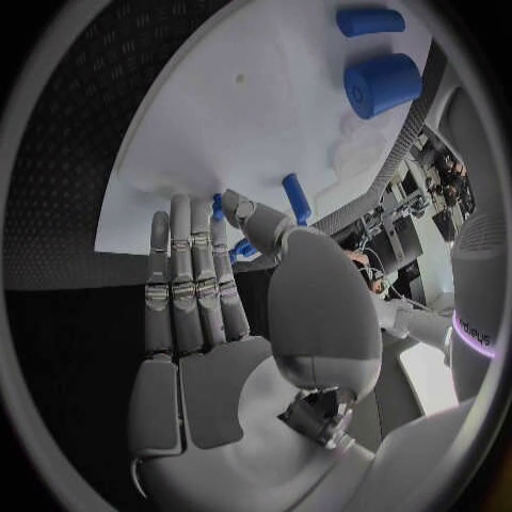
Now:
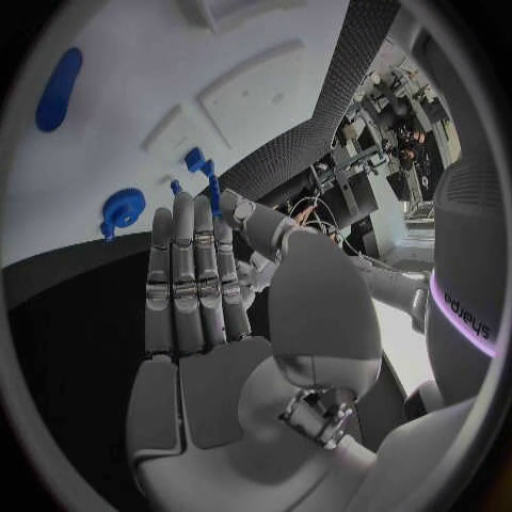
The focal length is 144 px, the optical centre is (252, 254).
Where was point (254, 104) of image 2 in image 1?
[338, 194]
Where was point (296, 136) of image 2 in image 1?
[354, 202]
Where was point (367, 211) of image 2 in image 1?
[414, 256]
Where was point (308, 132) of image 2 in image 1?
[363, 198]
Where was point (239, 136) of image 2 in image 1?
[324, 209]
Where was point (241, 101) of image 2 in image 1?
[333, 195]
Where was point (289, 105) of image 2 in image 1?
[355, 190]
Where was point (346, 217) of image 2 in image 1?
[392, 262]
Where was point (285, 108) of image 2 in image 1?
[353, 192]
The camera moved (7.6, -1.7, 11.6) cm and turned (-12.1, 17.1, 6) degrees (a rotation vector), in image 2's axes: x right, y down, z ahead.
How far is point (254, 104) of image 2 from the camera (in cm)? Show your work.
In image 1: (338, 194)
Lens distortion: too large to triangulate
Depth by eye ~ 13.1 cm
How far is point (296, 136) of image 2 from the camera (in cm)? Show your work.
In image 1: (354, 202)
Lens distortion: too large to triangulate
Depth by eye ~ 27.3 cm
